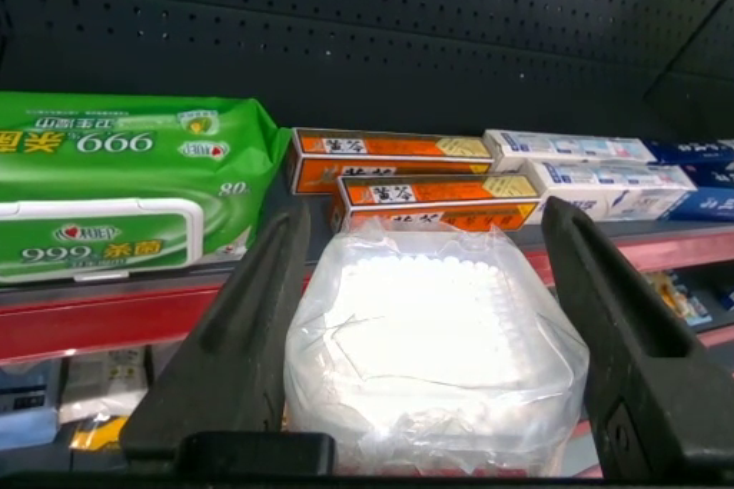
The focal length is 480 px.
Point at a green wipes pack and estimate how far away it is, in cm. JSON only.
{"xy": [95, 186], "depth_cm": 23.7}
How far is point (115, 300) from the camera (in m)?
0.299
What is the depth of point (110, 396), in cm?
60.2
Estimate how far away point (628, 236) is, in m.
0.495
